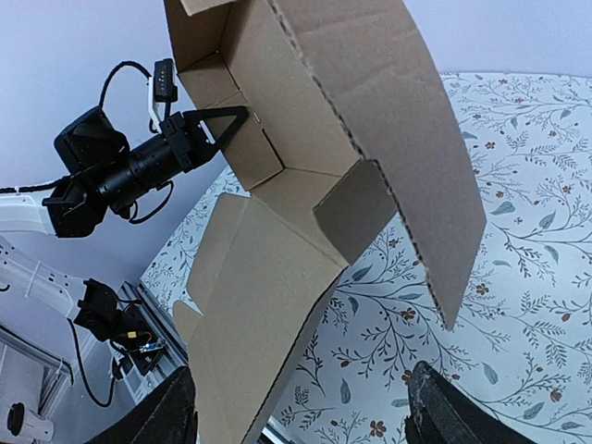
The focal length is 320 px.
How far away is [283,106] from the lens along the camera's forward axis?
1.001ft

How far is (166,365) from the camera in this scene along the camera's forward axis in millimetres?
462

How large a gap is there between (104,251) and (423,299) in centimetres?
69.9

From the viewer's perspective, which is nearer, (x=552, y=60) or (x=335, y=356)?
(x=335, y=356)

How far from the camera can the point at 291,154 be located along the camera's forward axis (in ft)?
1.183

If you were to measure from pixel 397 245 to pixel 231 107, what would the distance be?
0.895ft

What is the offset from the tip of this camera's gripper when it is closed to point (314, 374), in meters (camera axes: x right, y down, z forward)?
(0.018, 0.128, 0.248)

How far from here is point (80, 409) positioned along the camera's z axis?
0.495 m

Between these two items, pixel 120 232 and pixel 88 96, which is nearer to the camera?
pixel 88 96

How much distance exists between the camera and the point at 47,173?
54.3 centimetres

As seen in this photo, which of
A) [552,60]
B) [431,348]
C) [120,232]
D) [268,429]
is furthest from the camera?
[120,232]

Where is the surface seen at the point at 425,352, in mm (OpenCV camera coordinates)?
(135, 139, 293)

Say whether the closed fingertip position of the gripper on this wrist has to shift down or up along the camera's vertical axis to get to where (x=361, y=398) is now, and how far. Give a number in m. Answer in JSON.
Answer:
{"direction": "down", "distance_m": 0.137}

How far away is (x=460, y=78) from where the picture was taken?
546mm

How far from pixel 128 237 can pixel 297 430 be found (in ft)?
2.019

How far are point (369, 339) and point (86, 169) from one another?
0.375 meters

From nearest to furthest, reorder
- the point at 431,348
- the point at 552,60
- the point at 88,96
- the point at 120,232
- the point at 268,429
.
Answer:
the point at 431,348, the point at 268,429, the point at 552,60, the point at 88,96, the point at 120,232

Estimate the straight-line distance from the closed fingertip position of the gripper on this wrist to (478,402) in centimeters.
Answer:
25.1

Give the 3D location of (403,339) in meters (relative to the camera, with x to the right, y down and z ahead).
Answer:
(0.116, 0.131, 0.315)

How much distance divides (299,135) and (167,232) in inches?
23.11

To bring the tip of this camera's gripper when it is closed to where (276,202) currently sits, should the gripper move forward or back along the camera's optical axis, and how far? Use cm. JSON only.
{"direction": "forward", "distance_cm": 23.7}

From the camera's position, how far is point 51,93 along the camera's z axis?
50.7cm

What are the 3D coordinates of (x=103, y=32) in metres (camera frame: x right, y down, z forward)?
(-0.452, -0.436, 0.548)

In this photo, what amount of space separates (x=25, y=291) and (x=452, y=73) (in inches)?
35.81

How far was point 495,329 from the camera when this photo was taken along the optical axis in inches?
10.49

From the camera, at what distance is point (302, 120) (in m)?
0.292

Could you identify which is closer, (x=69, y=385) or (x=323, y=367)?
(x=323, y=367)
